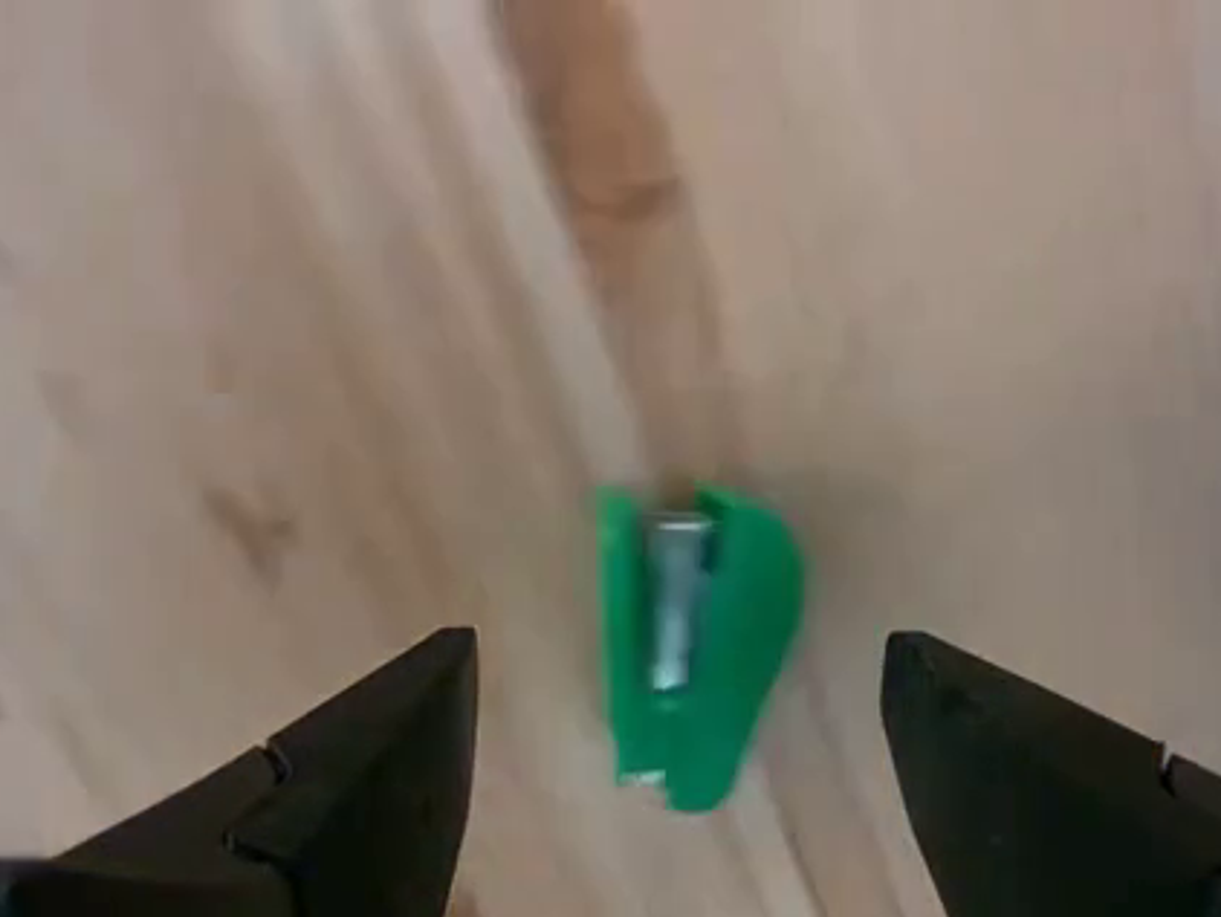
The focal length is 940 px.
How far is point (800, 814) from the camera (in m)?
0.138
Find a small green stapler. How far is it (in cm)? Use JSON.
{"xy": [695, 643], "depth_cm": 11.2}
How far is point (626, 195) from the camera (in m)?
0.118
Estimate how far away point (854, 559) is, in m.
0.132
